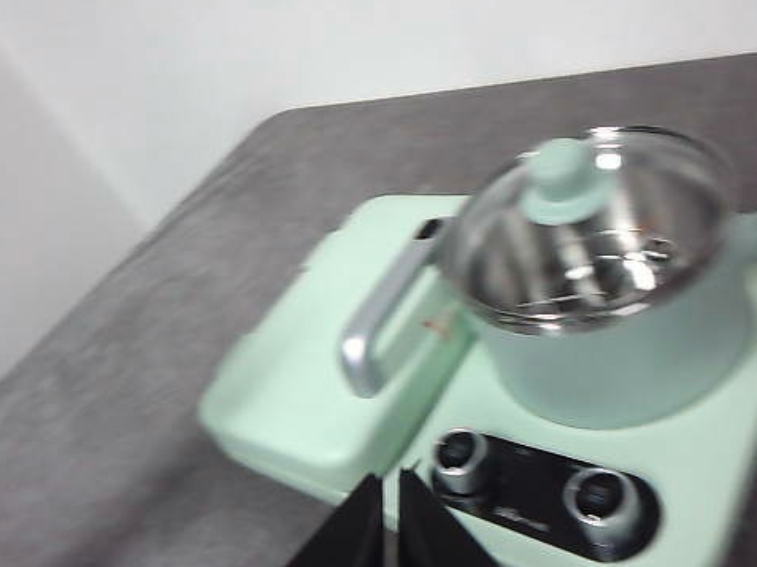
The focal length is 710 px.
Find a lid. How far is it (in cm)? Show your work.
Location: (602, 219)
Opposite edges: (445, 275), (730, 180)
Span in the image = √((730 − 445)² + (275 − 180)²) = 300 px
Actual span ≈ 15.3 cm
Distance = focal length × actual span ÷ span in the image = 710 × 15.3 ÷ 300 = 36.2 cm
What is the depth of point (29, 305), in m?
1.506
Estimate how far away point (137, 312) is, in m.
0.853
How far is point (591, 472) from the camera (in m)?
0.365
